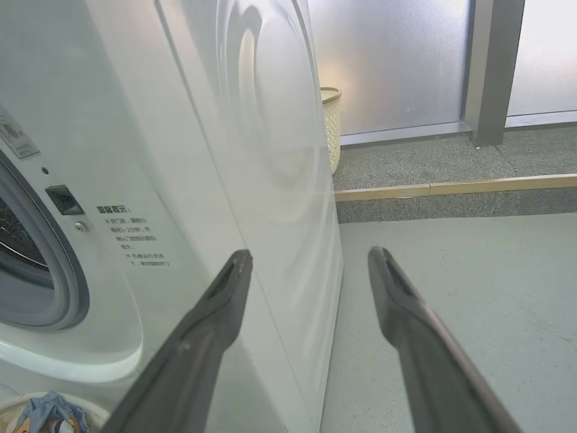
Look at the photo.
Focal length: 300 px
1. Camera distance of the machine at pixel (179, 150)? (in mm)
Approximately 175mm.
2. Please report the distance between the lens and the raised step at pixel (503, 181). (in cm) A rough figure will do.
It's roughly 78cm from the lens.
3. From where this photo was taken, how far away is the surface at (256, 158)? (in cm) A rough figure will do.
Depth: 27cm.
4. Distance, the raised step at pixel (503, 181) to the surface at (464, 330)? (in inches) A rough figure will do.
I'd say 18in.
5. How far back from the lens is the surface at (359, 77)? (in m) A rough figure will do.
Close to 1.05m.
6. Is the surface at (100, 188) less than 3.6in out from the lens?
no
